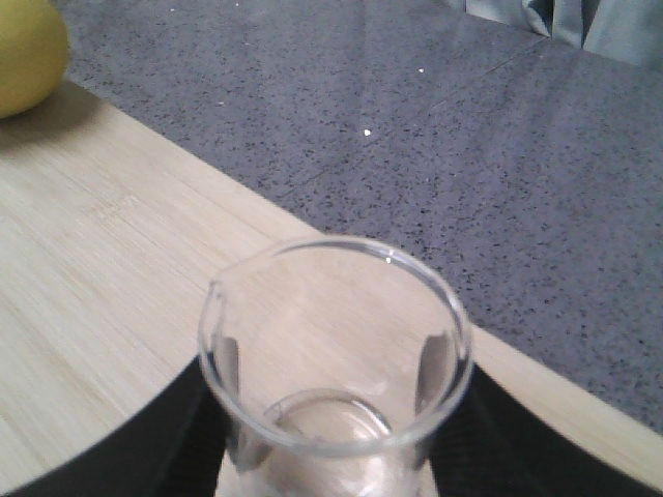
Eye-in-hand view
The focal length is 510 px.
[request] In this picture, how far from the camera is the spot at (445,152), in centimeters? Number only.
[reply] 28.8
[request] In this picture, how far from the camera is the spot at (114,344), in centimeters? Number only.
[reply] 15.9
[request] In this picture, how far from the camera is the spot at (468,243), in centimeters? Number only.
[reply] 23.0
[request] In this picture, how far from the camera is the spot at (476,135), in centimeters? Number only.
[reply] 30.5
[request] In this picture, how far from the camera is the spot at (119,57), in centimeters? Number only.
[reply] 36.2
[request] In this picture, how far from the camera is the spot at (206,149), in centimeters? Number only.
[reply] 27.7
